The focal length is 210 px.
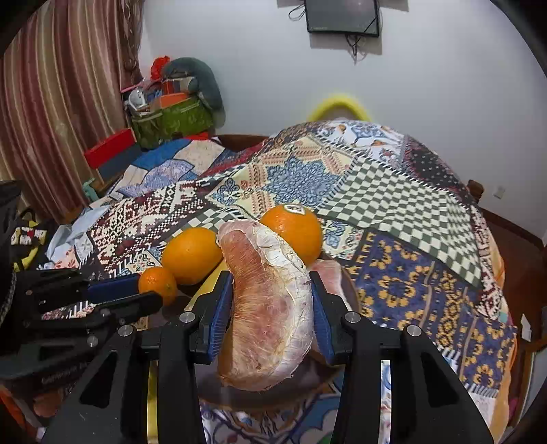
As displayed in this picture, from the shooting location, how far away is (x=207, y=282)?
0.590 feet

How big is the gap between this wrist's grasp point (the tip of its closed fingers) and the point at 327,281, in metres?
0.074

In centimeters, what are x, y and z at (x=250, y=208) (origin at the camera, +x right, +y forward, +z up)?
(-2.4, 30.6, 2.6)

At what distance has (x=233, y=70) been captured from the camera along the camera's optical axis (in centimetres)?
117.0

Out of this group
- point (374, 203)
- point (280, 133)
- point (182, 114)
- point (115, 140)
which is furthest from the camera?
point (182, 114)

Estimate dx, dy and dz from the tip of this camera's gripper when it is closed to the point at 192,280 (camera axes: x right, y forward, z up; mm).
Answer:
(-70, 52, -13)

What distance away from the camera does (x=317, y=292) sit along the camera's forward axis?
0.315 feet

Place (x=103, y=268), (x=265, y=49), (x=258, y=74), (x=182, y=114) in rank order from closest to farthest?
(x=103, y=268)
(x=265, y=49)
(x=258, y=74)
(x=182, y=114)

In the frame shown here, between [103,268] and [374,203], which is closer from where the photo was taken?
[103,268]

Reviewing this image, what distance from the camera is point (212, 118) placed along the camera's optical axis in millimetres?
1508

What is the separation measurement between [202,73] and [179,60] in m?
0.247

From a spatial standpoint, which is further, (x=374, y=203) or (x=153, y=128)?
(x=153, y=128)

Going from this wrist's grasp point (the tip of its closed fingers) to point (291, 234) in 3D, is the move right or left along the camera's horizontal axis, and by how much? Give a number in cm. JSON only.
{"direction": "right", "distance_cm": 2.1}

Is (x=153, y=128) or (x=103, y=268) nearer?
(x=103, y=268)

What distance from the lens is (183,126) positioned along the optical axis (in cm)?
129.3

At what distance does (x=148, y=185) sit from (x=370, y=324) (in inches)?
34.25

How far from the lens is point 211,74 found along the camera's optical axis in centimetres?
119.3

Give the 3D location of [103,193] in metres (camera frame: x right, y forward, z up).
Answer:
(-0.775, 0.777, 0.157)

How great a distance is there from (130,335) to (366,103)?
134.9 cm

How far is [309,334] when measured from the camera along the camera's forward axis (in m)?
0.087

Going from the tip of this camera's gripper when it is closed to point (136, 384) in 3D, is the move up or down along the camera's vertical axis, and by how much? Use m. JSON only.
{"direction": "down", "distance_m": 0.017}

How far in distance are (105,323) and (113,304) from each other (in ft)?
0.067

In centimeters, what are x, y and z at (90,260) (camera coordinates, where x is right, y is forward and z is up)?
(-30.6, 26.9, -5.9)

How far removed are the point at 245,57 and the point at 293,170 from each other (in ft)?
4.088

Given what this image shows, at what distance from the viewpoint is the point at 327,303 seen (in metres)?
0.087

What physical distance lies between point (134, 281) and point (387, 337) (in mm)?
177

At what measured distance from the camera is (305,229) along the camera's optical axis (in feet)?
0.630
